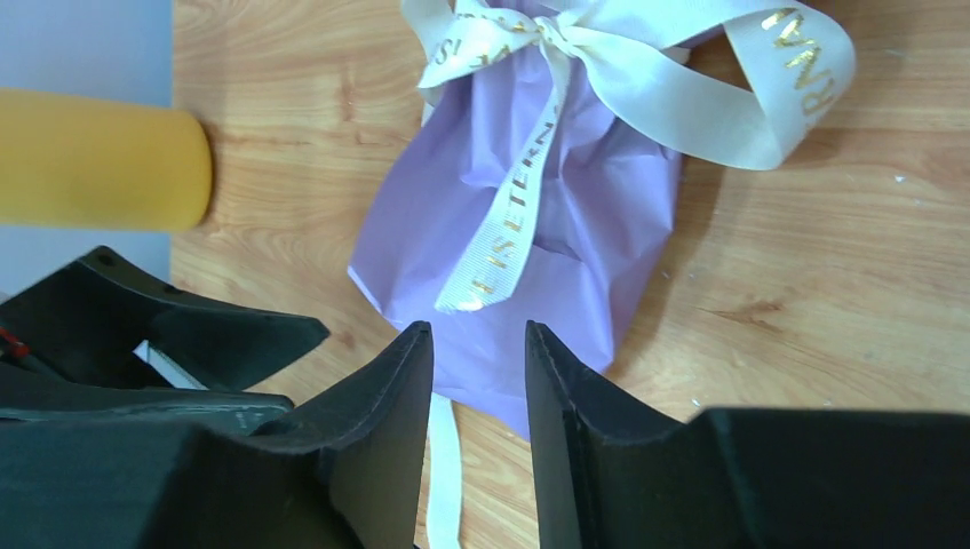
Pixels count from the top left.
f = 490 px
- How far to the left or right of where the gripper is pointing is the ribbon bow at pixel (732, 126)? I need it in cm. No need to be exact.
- right 9 cm
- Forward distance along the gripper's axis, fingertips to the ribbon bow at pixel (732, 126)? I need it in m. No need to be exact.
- 0.06 m
